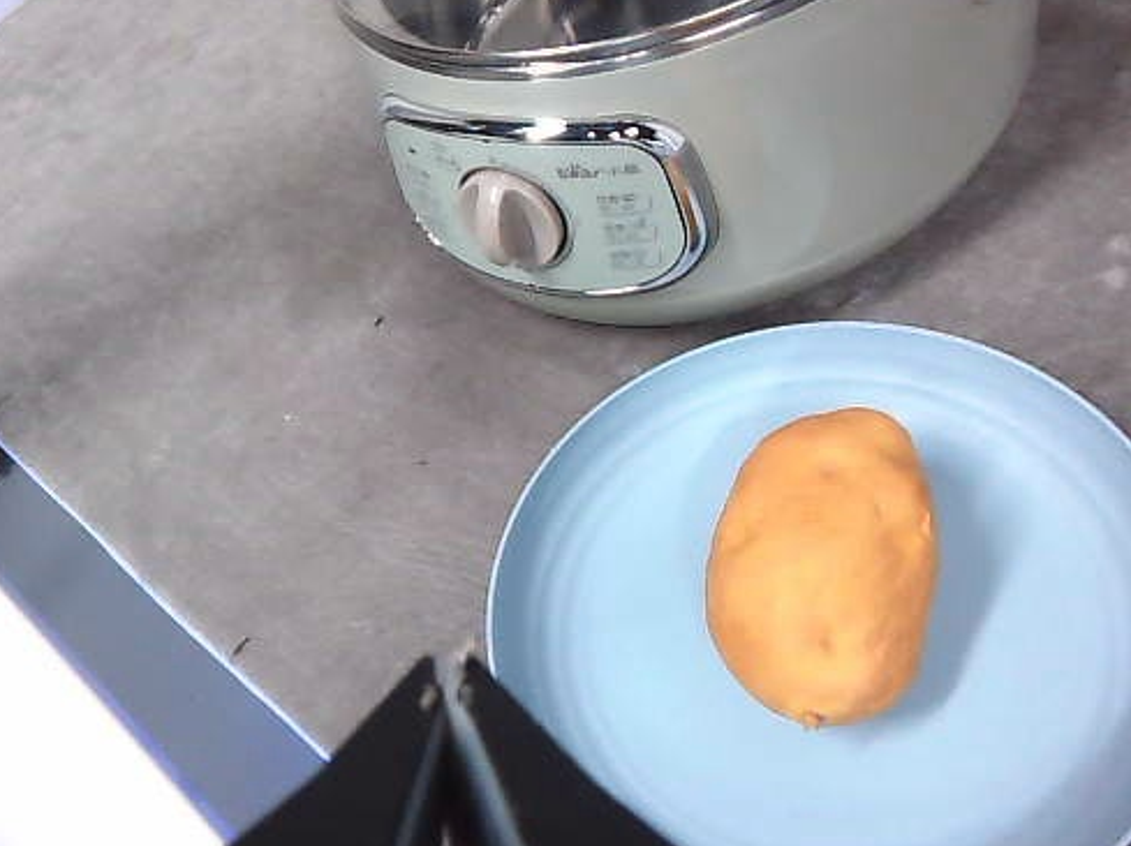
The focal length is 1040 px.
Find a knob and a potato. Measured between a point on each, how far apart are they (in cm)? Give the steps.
Knob: at (514, 220), depth: about 34.5 cm
Potato: at (824, 565), depth: about 27.8 cm
Gap across the image: about 13.4 cm
Depth gap = 34.5 - 27.8 = 6.7 cm
Straight-line distance = sqrt(gap across the image^2 + depth gap^2) = sqrt(13.4^2 + 6.7^2) = 15.0 cm
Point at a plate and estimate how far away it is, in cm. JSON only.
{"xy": [1014, 773], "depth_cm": 28.8}
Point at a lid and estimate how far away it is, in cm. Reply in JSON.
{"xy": [546, 12], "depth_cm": 41.7}
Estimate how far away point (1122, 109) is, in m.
0.389
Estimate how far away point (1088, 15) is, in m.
0.417
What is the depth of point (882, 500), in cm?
28.3
